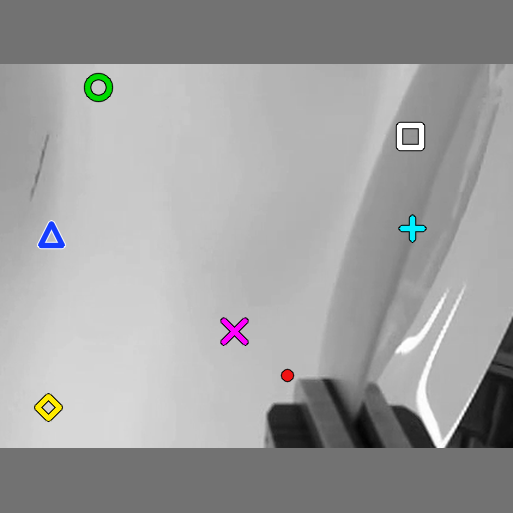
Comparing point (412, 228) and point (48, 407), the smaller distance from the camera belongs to point (412, 228).
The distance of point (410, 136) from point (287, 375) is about 0.313 meters.
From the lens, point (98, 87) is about 0.292 meters away.
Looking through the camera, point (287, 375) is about 0.472 meters away.
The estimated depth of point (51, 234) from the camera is 0.289 meters.
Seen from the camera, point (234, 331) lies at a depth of 0.405 meters.
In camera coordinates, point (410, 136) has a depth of 0.172 meters.
